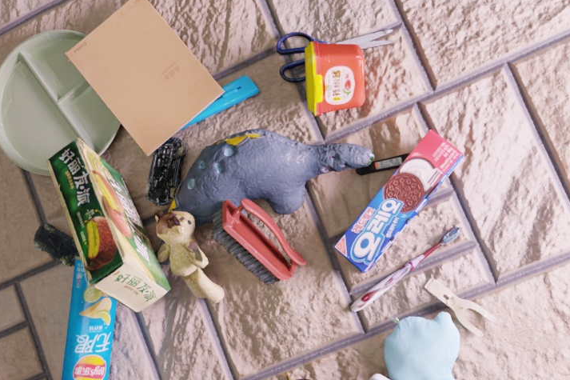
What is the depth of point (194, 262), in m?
0.996
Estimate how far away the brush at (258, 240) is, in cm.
101.2
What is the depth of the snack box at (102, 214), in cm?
102.1
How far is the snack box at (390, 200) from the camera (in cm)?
99.3
